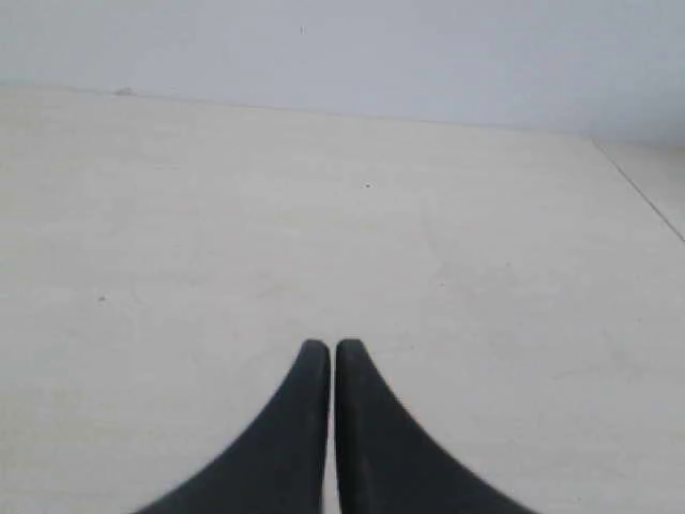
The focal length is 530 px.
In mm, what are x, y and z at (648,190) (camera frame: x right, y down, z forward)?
(352, -52, 611)

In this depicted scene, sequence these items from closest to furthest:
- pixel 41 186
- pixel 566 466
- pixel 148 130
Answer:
pixel 566 466, pixel 41 186, pixel 148 130

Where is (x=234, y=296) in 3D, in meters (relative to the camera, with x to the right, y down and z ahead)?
(-0.079, 0.045, 0.392)

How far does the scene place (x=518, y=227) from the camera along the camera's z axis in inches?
20.27

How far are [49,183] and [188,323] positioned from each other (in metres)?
0.236

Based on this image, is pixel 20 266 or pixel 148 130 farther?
pixel 148 130

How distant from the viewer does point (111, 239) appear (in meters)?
0.435

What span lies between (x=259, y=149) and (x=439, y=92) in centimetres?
24.5

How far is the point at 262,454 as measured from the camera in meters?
0.072

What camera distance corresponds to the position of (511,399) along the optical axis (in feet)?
1.116

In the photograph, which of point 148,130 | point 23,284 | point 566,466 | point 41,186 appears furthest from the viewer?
point 148,130

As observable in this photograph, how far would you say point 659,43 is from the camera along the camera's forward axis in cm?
63.6

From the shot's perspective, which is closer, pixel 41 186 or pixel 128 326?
pixel 128 326

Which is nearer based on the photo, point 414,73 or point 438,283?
point 438,283

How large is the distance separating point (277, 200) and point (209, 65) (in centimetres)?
25.7

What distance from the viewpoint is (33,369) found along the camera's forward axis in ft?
1.053

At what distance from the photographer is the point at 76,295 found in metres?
0.378

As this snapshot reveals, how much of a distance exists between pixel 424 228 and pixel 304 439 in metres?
0.430

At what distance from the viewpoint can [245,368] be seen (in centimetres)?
33.8

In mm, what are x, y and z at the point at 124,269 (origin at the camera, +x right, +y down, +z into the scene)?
(-165, 26, 405)

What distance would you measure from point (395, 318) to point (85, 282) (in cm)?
23.0

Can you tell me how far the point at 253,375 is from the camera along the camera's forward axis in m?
0.334

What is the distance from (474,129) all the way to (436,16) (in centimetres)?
16.6
